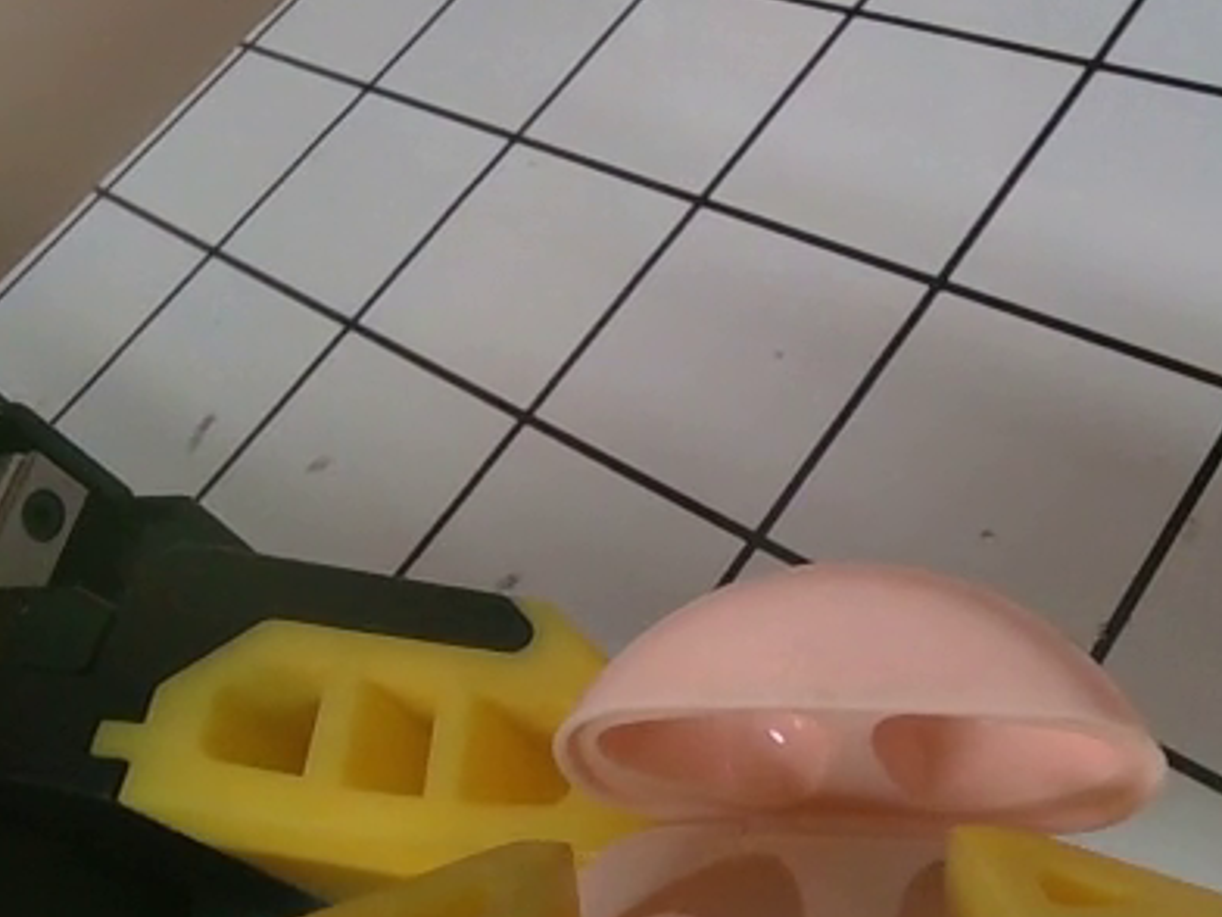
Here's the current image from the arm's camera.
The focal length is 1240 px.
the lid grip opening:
2.1 centimeters
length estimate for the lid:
3.9 centimeters
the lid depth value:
8.5 centimeters
